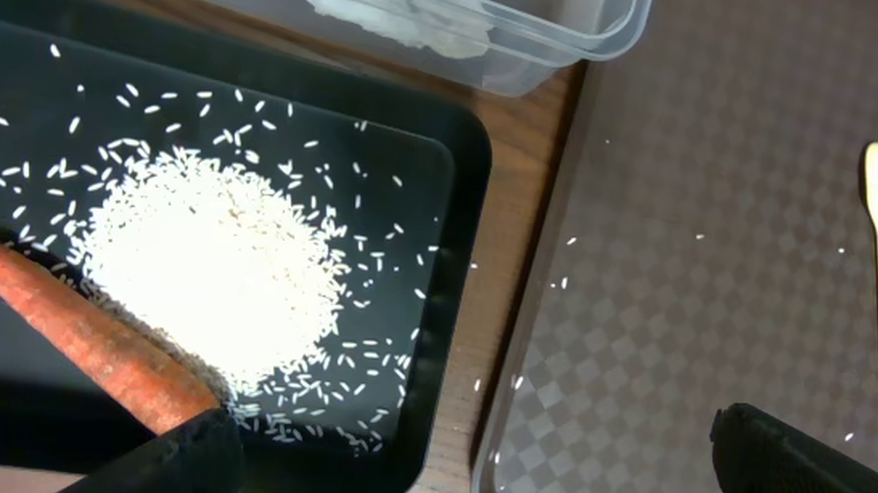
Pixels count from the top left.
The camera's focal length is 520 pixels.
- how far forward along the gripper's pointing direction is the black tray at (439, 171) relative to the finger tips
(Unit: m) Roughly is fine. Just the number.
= 0.20
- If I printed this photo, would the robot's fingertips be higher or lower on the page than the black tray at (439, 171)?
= lower
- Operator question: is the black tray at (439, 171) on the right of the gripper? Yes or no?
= no
